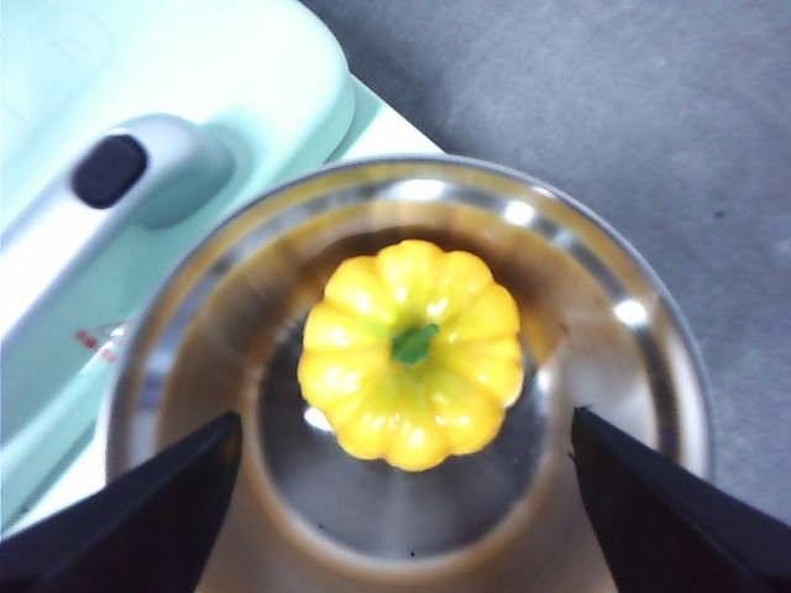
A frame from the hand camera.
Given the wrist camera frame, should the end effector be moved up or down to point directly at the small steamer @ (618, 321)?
Up
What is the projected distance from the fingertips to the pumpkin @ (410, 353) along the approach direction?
Around 2.0 inches
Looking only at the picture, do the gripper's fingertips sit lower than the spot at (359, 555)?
No
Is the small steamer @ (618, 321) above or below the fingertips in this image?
Above
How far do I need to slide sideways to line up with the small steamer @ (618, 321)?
Right by 2.2 inches
